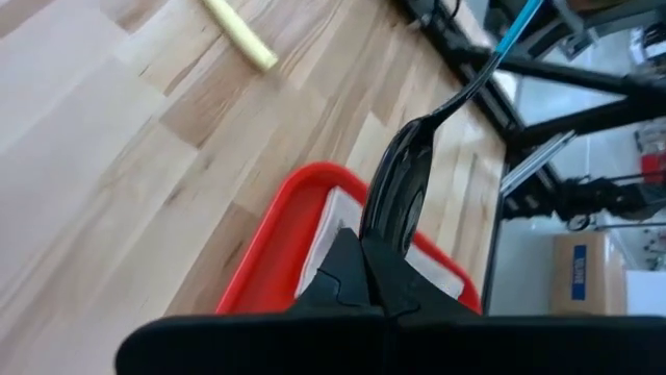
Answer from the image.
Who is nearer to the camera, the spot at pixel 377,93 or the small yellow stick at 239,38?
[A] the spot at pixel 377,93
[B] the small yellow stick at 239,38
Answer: [B]
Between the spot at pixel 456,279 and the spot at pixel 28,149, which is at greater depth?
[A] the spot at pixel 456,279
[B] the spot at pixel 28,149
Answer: [A]
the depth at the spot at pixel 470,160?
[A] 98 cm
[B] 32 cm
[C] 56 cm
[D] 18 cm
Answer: [C]
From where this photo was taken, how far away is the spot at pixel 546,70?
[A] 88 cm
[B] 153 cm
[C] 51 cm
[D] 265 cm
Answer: [C]
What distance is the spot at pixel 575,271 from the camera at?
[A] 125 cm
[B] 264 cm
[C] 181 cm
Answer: [B]
